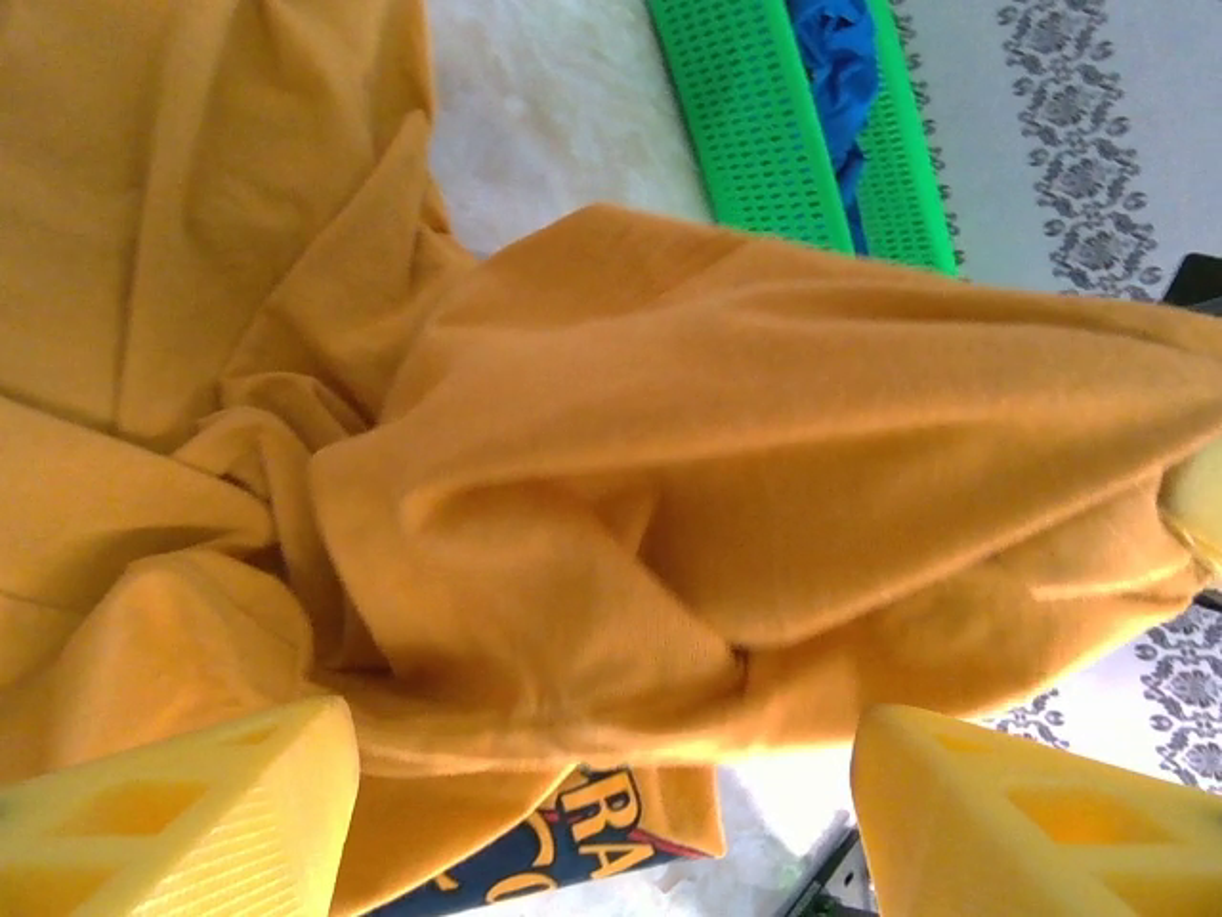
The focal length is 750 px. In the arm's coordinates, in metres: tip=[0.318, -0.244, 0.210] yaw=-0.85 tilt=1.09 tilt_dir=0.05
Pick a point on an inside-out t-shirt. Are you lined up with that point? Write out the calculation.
Inside-out t-shirt: pixel (764, 440)
Where the gripper would land if it went straight down: (123, 716)
Error right in the image ≈ 0.034 m
Error up in the image ≈ 0.048 m
Image right, in the arm's axes = (cos(yaw), sin(yaw)) = (cos(-0.85), sin(-0.85)) = (0.660, -0.751)
Image up, in the arm's axes = (-sin(yaw), cos(yaw)) = (0.751, 0.660)
Move = error right * image right + error up * image up = 0.034 * (0.660, -0.751) + 0.048 * (0.751, 0.660) = (0.058, 0.006) m
Target = tip + move = (0.318, -0.244) + (0.058, 0.006) = (0.376, -0.238) m
Length of the move = sqrt(0.058^2 + 0.006^2) = 0.058 m
Lined up (within 0.02 m)? 0.058 >= 0.02, so no
